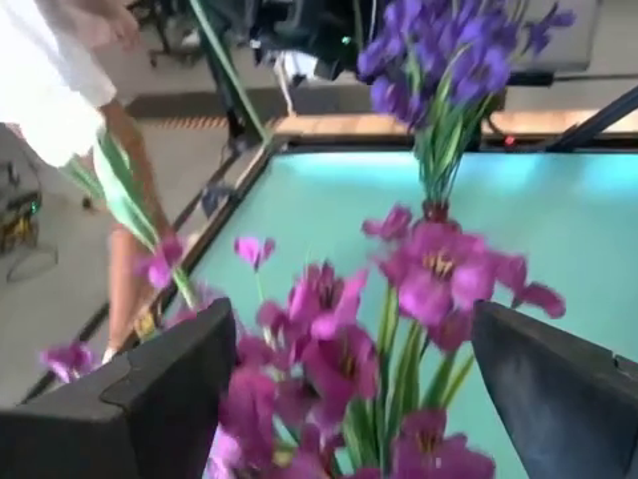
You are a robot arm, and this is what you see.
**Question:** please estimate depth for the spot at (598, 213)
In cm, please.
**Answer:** Roughly 57.9 centimetres.

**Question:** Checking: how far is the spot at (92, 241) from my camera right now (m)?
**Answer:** Roughly 2.296 metres.

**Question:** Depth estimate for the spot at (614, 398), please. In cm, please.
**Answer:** Roughly 6.2 centimetres.

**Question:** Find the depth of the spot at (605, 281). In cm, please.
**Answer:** Roughly 50.2 centimetres.

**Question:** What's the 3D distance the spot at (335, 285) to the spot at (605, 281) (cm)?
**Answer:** Roughly 47.9 centimetres.

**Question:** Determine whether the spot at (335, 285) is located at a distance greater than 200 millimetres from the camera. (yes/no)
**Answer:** No.

